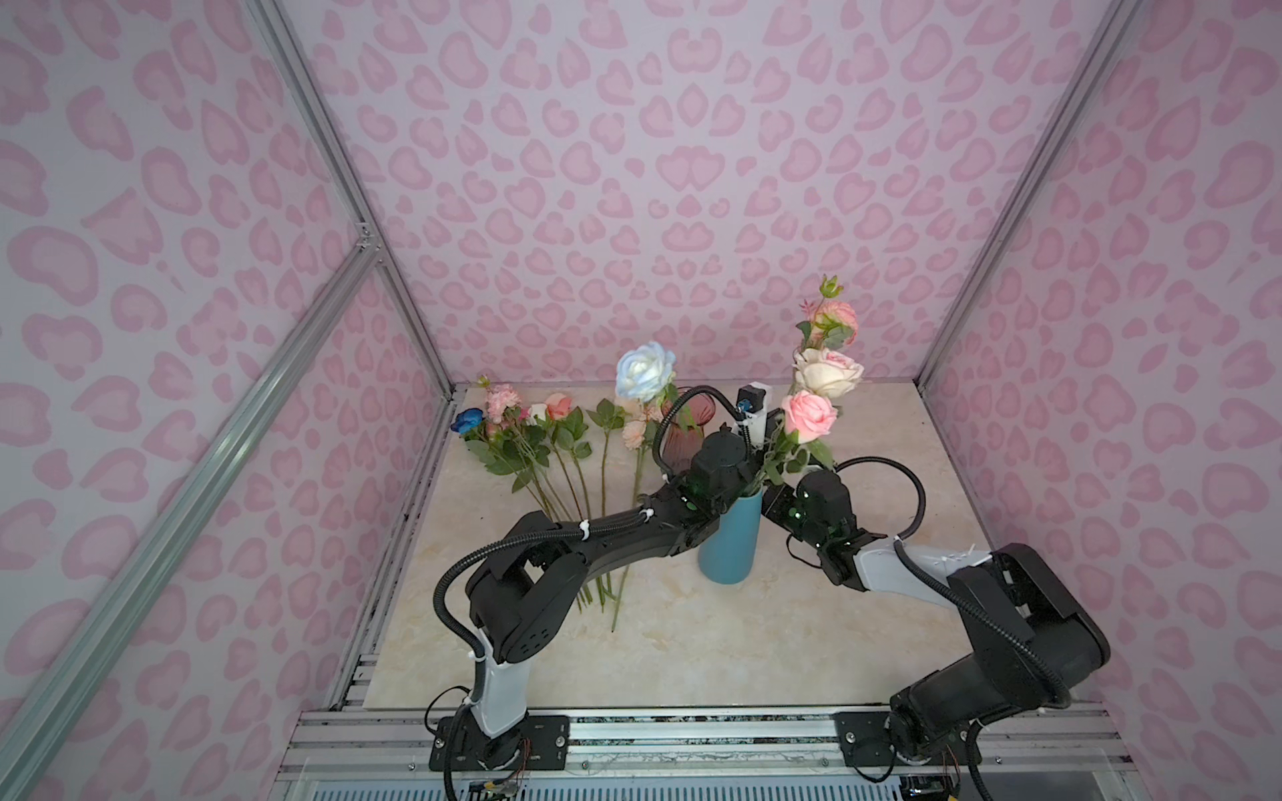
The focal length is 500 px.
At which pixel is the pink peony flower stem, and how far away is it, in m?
(501, 398), 1.048 m
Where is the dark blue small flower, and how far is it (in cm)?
(469, 420), 107.3 cm
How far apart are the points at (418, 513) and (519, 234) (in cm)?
60.3
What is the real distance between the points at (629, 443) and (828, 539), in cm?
49.1
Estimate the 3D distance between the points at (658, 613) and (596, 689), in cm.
15.6
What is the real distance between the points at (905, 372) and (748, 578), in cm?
70.2
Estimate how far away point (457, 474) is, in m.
1.07
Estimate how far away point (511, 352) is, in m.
1.20
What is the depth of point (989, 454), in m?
1.05
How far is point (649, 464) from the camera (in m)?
1.07
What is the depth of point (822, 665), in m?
0.82
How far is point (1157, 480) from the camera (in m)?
0.70
